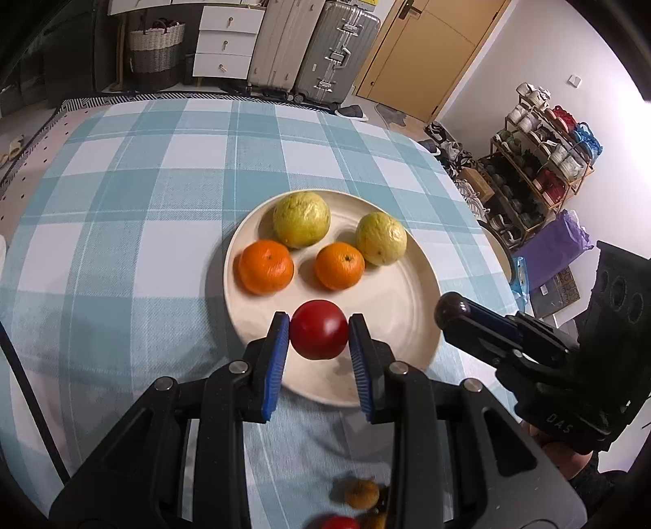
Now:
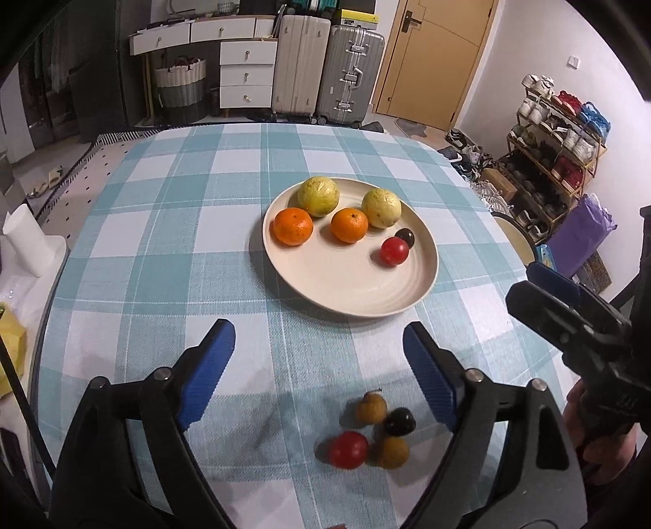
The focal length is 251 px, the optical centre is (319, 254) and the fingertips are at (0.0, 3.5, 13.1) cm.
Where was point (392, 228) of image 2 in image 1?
[392, 266]
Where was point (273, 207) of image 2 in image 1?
[240, 233]
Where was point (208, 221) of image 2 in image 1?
[151, 244]
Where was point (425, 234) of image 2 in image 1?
[428, 274]
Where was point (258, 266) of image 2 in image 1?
[217, 321]
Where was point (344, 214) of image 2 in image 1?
[334, 252]
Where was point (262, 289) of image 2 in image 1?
[224, 357]
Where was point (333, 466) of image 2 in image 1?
out of view
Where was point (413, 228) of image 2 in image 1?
[414, 265]
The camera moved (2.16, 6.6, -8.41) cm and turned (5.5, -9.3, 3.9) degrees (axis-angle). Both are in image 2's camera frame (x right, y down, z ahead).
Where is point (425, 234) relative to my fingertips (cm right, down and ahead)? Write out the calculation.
In image 1: (428, 274)
Lens distortion: small
Without the rotation = (428, 274) rotated by (-5.5, 9.3, -3.9) degrees = (484, 292)
Shift in x = 484 - 425 = 59 px
Pixels from centre = 484 - 319 = 165 px
Depth = (focal length * move right - pixels from centre * move ahead) / shift = (251 * 2.16 - 165 * (-8.41)) / 59 = (542.16 - (-1387.65)) / 59 = 1929.81 / 59 = 32.7 cm
Right of the camera ~ 14.8 cm
Down from the camera ~ -2.8 cm
From the fingertips = (right, down, depth) - fingertips = (14.8, -2.8, 32.7) - (0.0, 3.5, 13.1) = (14.8, -6.3, 19.6) cm
Between the fingers? no
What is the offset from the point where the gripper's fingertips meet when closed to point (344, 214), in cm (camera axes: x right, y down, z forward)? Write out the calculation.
In image 1: (334, 252)
Lens distortion: small
Without the rotation = (334, 252) rotated by (-5.5, 9.3, -3.9) degrees = (376, 274)
Shift in y = 274 - 214 = 60 px
Pixels from centre = 274 - 254 = 20 px
Depth = (focal length * move down - pixels from centre * move ahead) / shift = (251 * 6.6 - 20 * (-8.41)) / 60 = (1656.6 - (-168.2)) / 60 = 1824.8 / 60 = 30.4 cm
Right of the camera = (x - centre x) * depth / focal length = (344 - 319) * 30.4 / 251 = 3.0 cm
Down from the camera = (y - centre y) * depth / focal length = (214 - 254) * 30.4 / 251 = -4.8 cm
From the fingertips = (right, down, depth) - fingertips = (3.0, -4.8, 30.4) - (0.0, 3.5, 13.1) = (3.0, -8.3, 17.3) cm
Between the fingers? no
